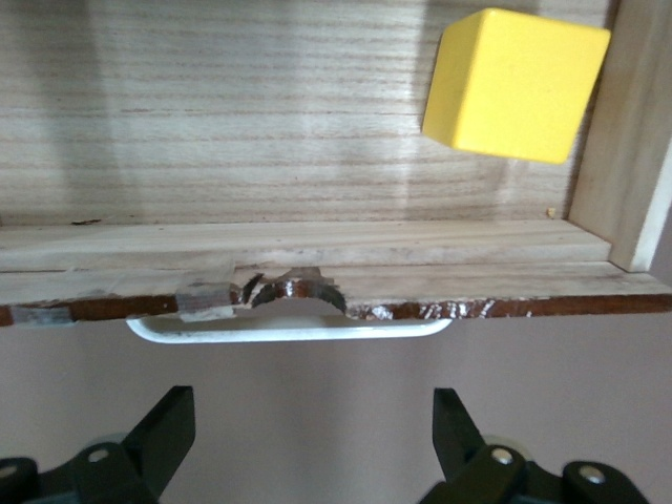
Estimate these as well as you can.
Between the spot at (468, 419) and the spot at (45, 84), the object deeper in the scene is the spot at (45, 84).
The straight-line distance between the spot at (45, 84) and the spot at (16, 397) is 0.315 meters.
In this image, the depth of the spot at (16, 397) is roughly 0.363 meters.
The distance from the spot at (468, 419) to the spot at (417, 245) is 0.084 meters.
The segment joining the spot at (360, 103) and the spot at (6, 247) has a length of 0.173 meters.
